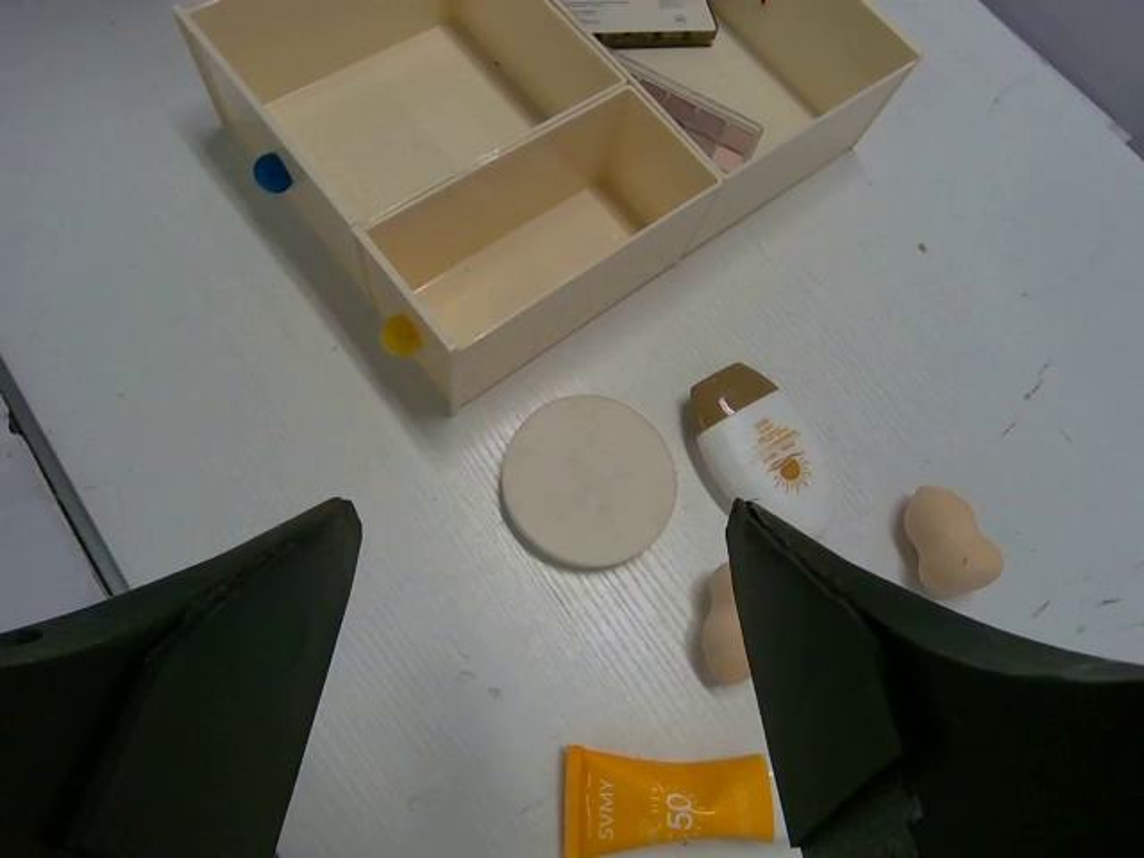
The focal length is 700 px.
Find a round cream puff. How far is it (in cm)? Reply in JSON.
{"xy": [588, 485], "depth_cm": 34.8}
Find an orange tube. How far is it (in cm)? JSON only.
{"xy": [671, 807], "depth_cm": 28.9}
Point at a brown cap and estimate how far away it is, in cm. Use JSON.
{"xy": [730, 394], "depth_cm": 36.4}
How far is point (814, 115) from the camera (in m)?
0.47
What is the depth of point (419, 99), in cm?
41.9
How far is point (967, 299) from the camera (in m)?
0.44
